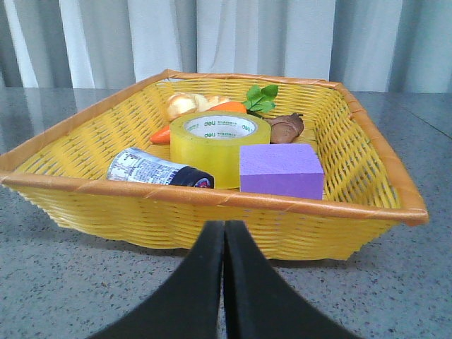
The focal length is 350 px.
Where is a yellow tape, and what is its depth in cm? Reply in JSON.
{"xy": [219, 146], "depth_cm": 32.9}
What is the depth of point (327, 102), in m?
0.525
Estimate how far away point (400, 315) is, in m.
0.227
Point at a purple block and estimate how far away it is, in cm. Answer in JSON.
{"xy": [281, 171], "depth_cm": 25.8}
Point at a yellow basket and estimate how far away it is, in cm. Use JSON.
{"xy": [339, 137], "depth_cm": 40.2}
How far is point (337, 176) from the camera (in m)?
0.342
